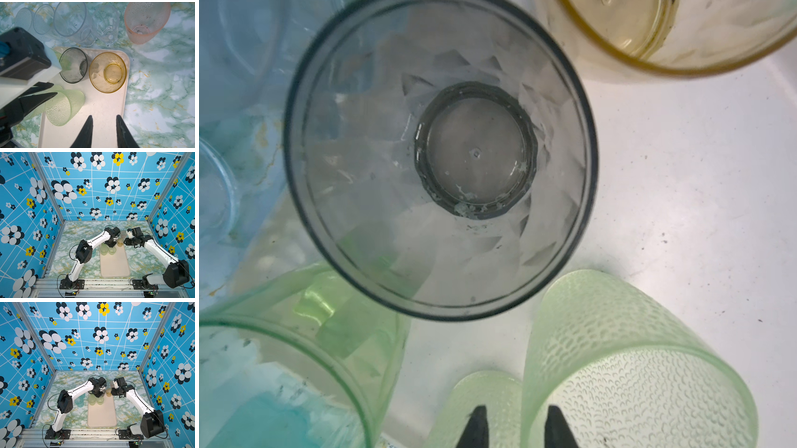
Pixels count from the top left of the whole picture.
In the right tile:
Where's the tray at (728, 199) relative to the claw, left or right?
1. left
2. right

2

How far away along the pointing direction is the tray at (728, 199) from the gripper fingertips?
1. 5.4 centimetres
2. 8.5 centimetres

2

